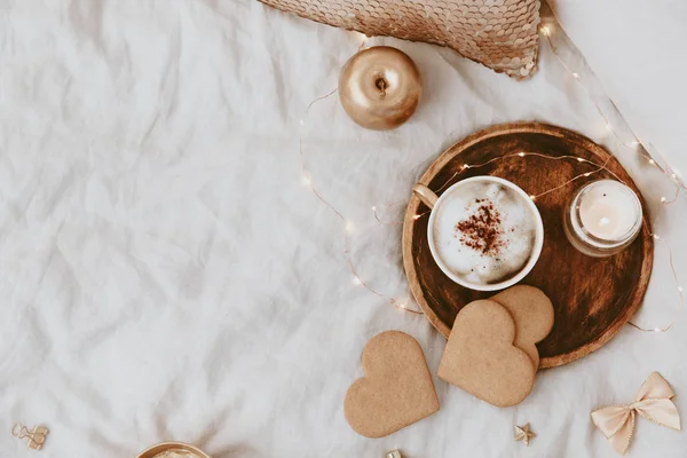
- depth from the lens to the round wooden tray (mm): 933
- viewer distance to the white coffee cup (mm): 919
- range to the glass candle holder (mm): 920
